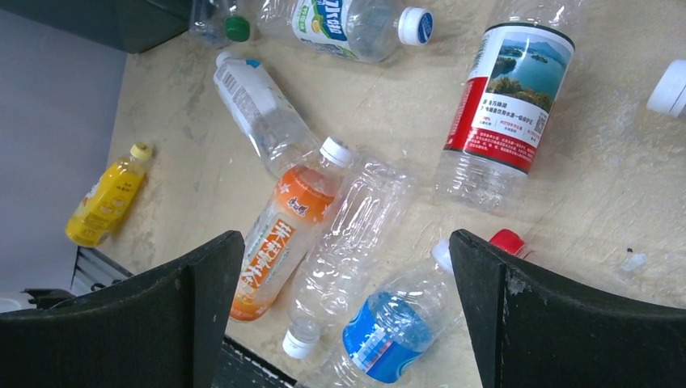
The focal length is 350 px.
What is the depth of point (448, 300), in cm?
27.5
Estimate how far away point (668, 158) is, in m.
0.23
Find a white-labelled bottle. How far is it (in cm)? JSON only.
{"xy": [525, 54], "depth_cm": 22.3}
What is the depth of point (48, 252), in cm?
69.9
